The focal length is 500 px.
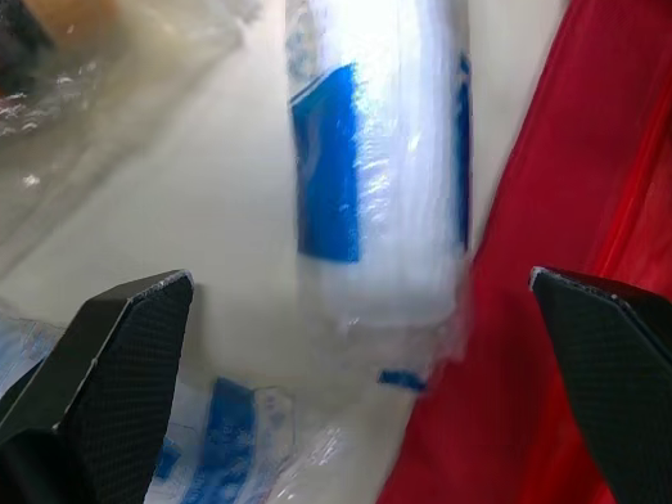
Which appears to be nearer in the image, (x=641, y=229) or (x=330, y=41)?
(x=330, y=41)

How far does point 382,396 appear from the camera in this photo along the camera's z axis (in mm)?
124

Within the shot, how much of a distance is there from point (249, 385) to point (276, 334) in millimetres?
13

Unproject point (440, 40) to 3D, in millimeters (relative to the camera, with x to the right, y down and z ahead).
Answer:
(20, -41, 98)

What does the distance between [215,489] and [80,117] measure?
0.084m

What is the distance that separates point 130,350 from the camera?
0.070 meters

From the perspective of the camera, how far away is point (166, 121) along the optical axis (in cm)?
10.2

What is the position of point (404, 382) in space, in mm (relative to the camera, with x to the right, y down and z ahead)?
(16, 30, 117)

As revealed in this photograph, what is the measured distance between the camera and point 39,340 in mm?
97

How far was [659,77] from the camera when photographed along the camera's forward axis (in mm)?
133

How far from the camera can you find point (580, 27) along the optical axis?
0.421 ft

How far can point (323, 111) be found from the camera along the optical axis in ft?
0.326

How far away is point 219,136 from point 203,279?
3.1 cm

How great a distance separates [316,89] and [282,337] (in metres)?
0.054

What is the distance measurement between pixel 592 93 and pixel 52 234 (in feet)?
0.433

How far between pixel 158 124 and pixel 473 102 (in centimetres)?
7.2

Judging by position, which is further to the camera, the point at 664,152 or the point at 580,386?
the point at 664,152

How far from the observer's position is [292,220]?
110mm

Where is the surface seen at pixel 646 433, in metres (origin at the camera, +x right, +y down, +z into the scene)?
(0.043, 0.025, 0.071)

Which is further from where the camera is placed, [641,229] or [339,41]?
[641,229]

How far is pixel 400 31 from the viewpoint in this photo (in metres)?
0.096
